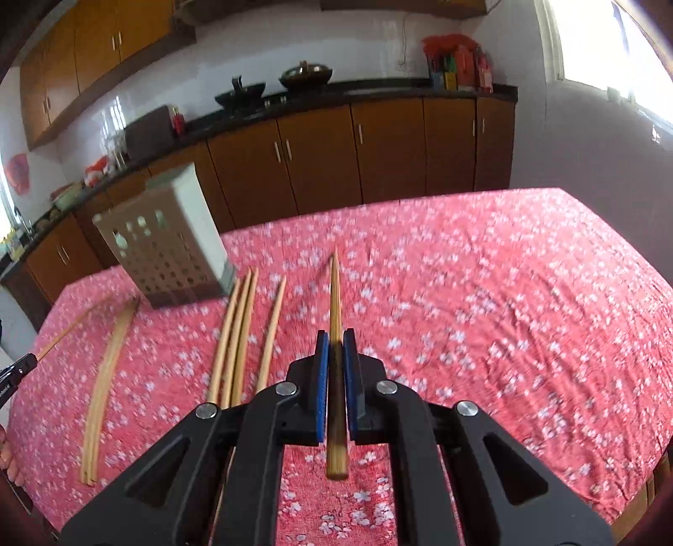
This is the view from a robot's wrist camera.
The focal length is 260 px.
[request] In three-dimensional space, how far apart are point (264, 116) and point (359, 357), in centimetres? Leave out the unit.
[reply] 129
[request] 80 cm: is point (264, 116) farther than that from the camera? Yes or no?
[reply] Yes
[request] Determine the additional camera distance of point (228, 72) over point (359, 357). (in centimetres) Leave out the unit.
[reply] 112
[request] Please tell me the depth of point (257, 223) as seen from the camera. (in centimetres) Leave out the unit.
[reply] 140
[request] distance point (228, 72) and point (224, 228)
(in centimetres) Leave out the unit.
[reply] 109
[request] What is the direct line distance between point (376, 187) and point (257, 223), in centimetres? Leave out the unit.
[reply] 70
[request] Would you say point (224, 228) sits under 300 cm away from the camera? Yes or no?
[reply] Yes
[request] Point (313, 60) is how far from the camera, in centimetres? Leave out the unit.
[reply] 129
